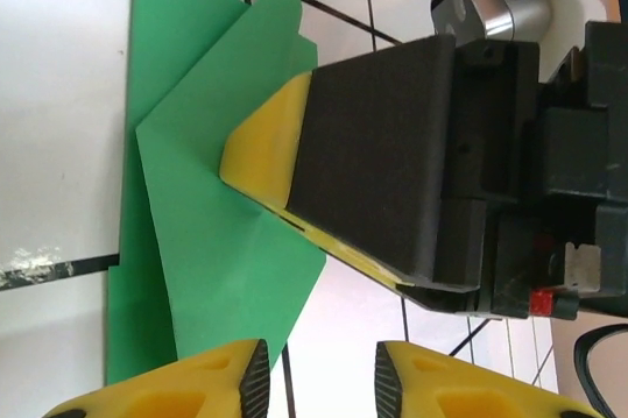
How far is it from the fingertips to the green paper at x=241, y=271? Tell me briefly.
The fingertips are 67 millimeters from the green paper at x=241, y=271.
